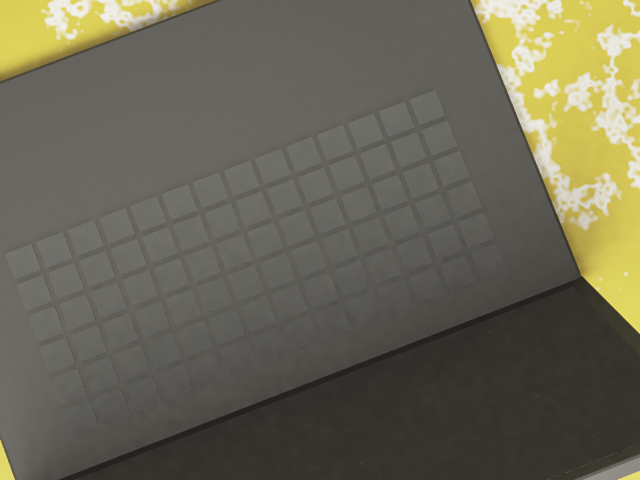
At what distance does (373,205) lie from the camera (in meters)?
0.887

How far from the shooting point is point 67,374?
877mm

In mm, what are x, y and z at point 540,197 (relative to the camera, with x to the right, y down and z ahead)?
(126, -24, 889)

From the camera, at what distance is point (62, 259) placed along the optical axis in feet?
2.899

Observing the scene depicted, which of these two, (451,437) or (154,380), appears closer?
(451,437)

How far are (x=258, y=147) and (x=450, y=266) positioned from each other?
0.129 metres

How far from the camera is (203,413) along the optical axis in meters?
0.876

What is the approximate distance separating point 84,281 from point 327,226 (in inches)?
5.58

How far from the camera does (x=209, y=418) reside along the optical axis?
876 millimetres

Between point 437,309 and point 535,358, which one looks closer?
point 535,358

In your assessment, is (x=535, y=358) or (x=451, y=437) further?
(x=535, y=358)

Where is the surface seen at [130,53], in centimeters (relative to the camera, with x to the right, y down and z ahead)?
(-10.9, -10.8, 89.7)

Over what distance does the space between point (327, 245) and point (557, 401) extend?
0.186 meters

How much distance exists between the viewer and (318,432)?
81.4 centimetres

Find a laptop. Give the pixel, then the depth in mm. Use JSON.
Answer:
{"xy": [295, 261], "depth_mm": 884}

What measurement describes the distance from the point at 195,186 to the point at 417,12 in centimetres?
16.3

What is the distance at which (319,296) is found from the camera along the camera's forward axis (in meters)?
0.882

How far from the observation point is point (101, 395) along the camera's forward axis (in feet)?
2.874
